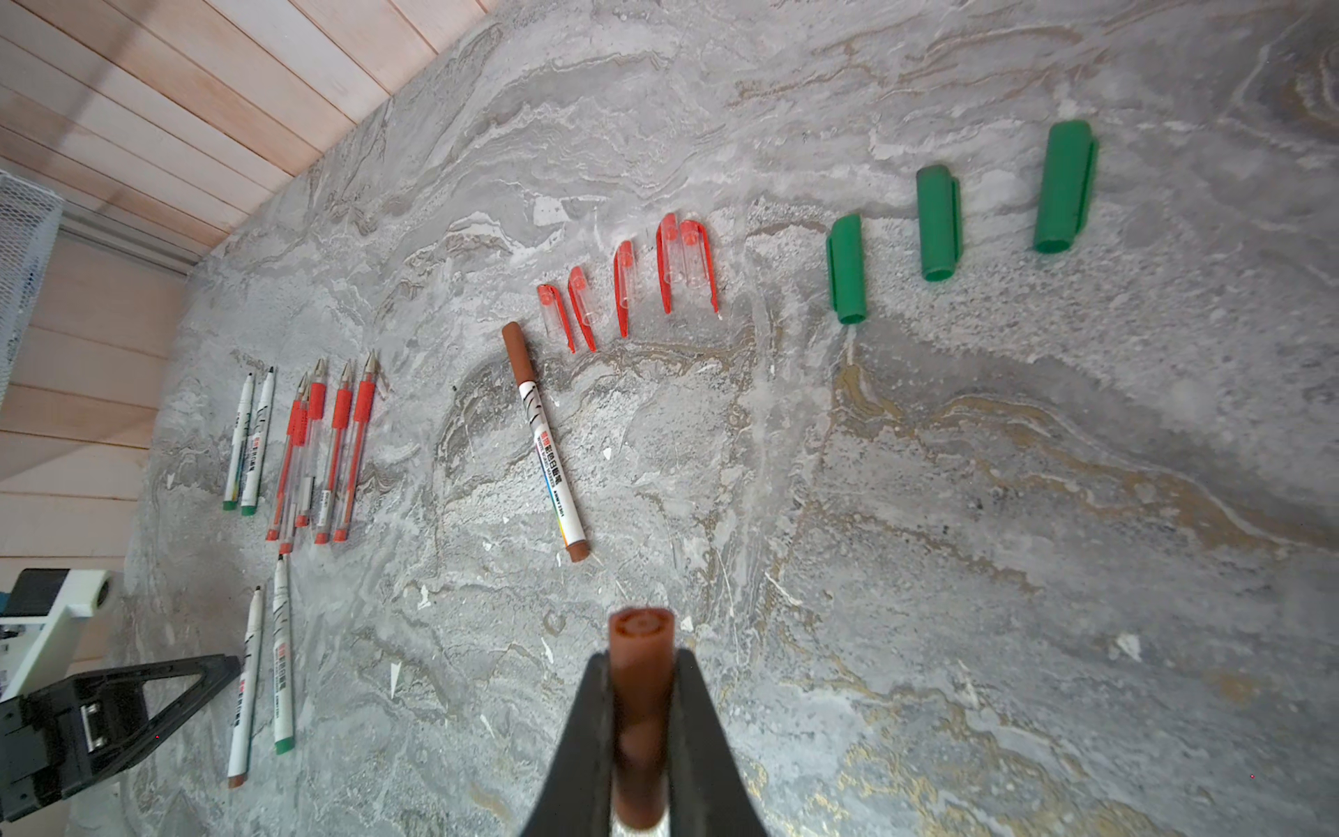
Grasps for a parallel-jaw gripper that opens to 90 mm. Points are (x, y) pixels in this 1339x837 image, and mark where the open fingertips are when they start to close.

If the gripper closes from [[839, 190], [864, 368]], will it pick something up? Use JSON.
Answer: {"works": true}

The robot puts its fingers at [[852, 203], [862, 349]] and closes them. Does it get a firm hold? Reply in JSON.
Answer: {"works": true}

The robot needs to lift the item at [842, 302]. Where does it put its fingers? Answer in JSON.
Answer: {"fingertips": [[824, 211], [868, 349]]}

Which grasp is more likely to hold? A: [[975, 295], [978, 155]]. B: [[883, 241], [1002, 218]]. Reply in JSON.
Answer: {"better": "B", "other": "slips"}

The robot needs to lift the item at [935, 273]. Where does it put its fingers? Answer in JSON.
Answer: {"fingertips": [[927, 162], [950, 295]]}

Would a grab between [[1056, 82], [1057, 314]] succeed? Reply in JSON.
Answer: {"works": true}

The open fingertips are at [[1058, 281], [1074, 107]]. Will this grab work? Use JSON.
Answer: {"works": true}

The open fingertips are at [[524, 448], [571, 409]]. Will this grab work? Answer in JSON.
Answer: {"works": true}

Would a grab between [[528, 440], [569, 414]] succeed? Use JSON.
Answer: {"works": true}

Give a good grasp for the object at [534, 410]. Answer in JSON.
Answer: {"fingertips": [[529, 446], [568, 417]]}

